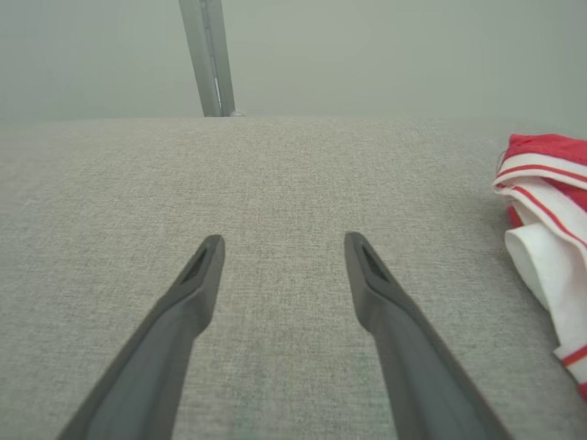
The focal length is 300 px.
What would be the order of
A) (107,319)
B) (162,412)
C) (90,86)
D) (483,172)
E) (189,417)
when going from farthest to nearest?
(90,86) > (483,172) > (107,319) > (189,417) > (162,412)

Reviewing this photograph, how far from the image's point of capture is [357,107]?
0.65 metres

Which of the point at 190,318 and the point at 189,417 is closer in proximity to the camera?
the point at 190,318

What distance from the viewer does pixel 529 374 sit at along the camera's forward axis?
14.1 cm

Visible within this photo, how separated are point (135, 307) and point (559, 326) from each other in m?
0.21

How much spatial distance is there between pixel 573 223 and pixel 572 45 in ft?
2.13

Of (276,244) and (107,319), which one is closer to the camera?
(107,319)

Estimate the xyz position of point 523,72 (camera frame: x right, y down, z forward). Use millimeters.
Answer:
(446, -287, 603)

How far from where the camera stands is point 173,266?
175 mm

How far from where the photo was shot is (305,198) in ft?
0.74

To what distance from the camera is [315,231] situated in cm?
19.9

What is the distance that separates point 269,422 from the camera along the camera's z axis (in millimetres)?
122

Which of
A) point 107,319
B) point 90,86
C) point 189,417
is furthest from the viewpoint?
point 90,86

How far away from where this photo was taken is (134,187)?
233mm

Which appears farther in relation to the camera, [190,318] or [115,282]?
[115,282]

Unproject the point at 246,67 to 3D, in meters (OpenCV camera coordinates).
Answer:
(-0.097, -0.311, 0.605)

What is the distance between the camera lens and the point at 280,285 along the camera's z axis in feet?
0.55

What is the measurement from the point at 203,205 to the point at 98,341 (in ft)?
0.35

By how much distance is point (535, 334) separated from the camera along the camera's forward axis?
154 millimetres

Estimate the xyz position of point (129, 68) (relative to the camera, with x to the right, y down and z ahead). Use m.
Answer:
(-0.336, -0.311, 0.587)

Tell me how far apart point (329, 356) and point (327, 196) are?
0.386ft

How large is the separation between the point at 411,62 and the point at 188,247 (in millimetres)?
601

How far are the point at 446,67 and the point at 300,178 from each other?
531 mm
